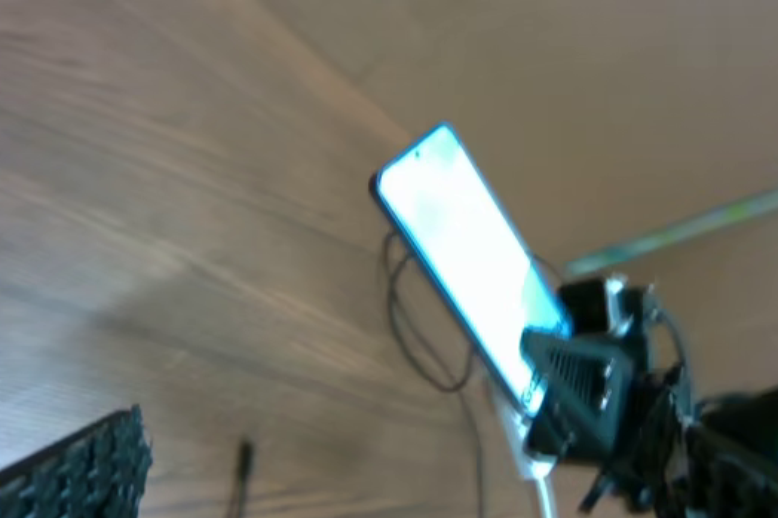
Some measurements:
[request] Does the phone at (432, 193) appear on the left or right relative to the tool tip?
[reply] Looks like right.
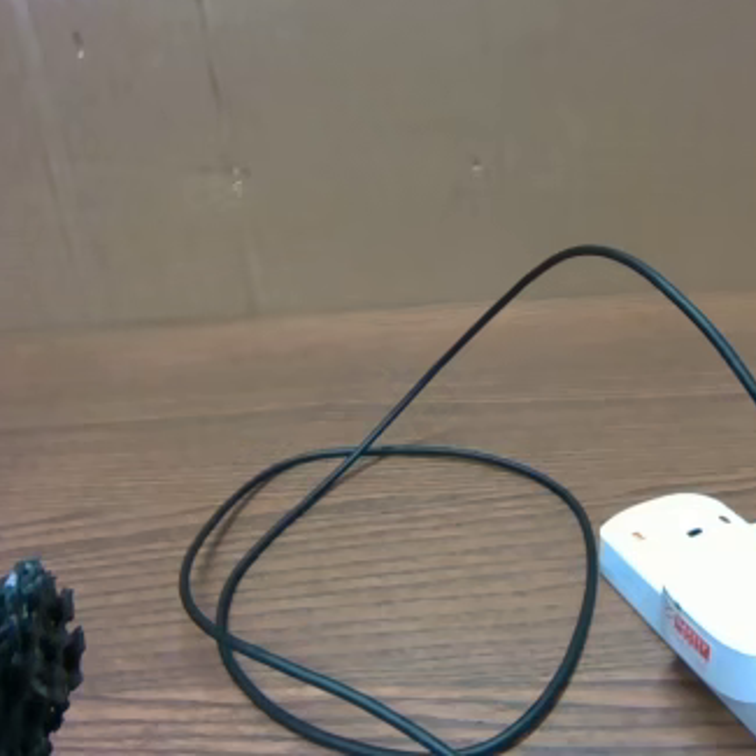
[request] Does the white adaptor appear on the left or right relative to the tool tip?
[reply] Looks like right.
